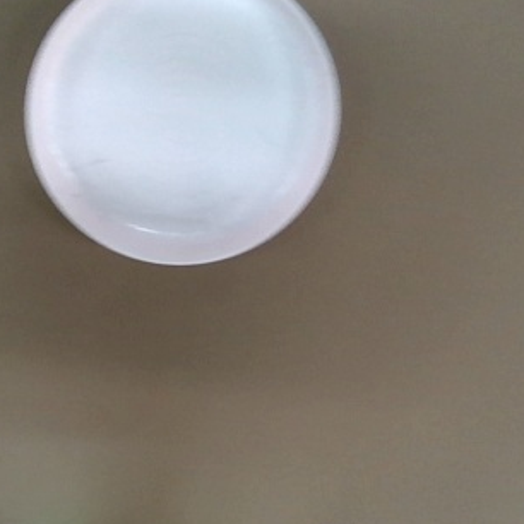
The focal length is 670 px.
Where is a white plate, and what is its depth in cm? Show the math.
Position in the image: (182, 98)
Endpoints: (26, 111), (339, 111)
Span in pixels = 339 − 26 = 313 px
Actual span ≈ 18.5 cm
Depth = focal length × actual span ÷ span in pixels = 670 × 18.5 ÷ 313 = 39.6 cm
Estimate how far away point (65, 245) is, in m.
0.454
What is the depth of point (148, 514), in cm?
58.6
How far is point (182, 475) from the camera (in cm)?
56.3
